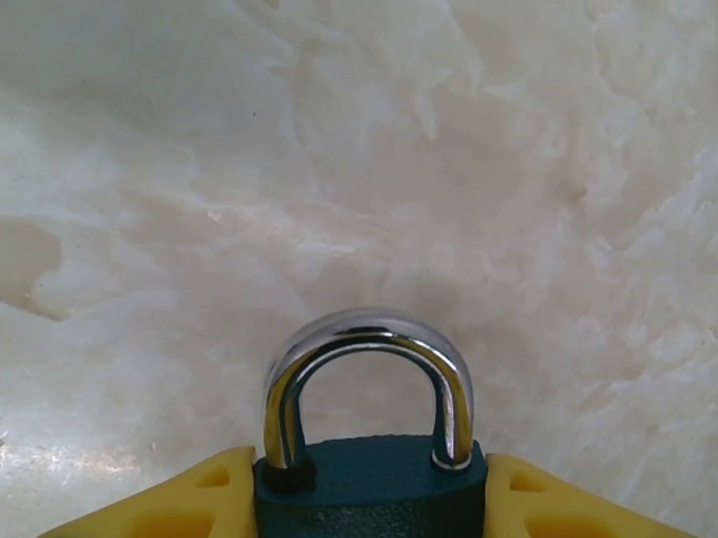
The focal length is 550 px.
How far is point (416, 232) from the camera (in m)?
0.20
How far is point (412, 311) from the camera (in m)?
0.21
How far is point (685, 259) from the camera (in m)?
0.29
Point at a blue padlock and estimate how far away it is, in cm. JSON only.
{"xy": [369, 520], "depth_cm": 7.8}
